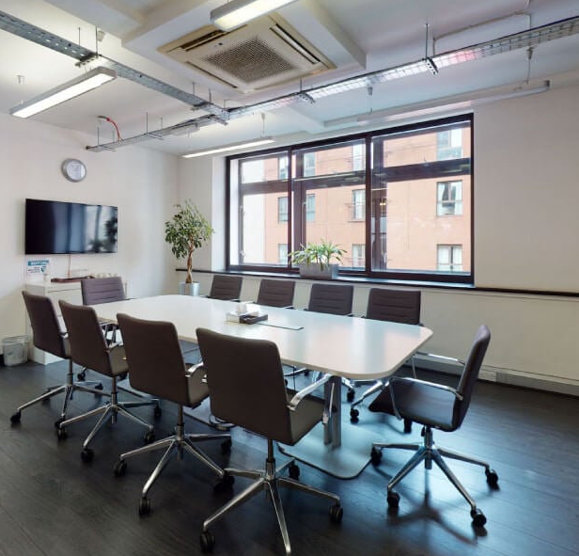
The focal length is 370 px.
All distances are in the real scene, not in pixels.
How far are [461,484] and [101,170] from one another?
220 inches

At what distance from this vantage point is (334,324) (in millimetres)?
2964

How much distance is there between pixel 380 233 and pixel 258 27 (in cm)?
305

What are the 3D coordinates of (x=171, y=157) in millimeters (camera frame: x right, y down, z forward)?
(-2001, -2043, 6366)

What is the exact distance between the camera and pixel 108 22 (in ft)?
7.95

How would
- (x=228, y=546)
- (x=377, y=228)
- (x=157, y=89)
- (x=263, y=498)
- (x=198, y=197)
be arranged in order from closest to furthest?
(x=228, y=546) → (x=263, y=498) → (x=157, y=89) → (x=377, y=228) → (x=198, y=197)

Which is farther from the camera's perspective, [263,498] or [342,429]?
[342,429]

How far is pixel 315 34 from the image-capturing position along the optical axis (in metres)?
2.53

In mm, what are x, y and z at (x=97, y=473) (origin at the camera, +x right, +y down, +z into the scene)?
(-1192, 1213, 2337)

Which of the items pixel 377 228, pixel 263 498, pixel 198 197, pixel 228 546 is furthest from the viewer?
pixel 198 197

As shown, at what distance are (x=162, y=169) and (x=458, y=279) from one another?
4.83 m

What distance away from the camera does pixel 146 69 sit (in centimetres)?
331

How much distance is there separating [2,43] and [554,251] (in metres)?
5.04

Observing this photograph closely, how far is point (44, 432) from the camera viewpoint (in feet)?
9.31

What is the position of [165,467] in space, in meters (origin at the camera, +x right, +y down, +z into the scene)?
(-0.78, 1.19, 2.38)

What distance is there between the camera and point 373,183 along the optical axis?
488 centimetres

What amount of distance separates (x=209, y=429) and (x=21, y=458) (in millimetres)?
1221

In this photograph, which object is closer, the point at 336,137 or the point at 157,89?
the point at 157,89

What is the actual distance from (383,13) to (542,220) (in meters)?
2.47

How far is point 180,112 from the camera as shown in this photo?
4312mm

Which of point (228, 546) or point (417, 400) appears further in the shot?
point (417, 400)

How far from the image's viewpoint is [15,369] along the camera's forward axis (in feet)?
13.9

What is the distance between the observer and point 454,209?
4.35 m
